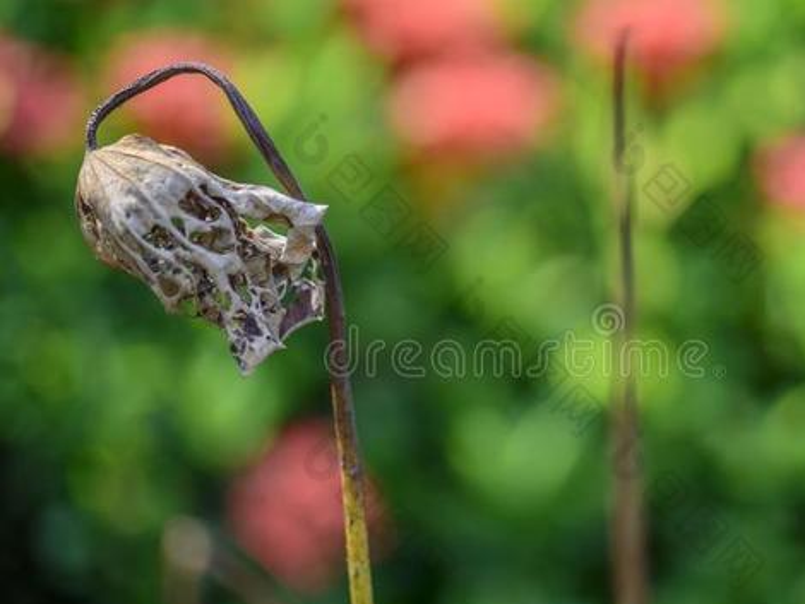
**Question:** Need depth of the blurred red flower near (298, 509) from the camera.
**Answer:** ~4.1 ft

**Question:** How much distance lies between the dried brown husk near (204, 242) and the blurred red flower near (298, 509), point to point?
**Answer:** ~1.9 ft

**Question:** Which one is closer up, the dried brown husk or point (465, 473)?
**Answer:** the dried brown husk

**Question:** Compute the depth difference, point (502, 219) minus point (184, 204).
**Answer:** ~2.2 ft

**Question:** How far would I have to move to get from point (502, 219) to point (184, 204) in a straight line?
**Answer:** ~2.2 ft

**Question:** What distance separates point (492, 65) from the camera?
**Answer:** ~4.4 ft

**Question:** How far is point (465, 473) located from point (492, 65)?
**Answer:** ~0.7 ft

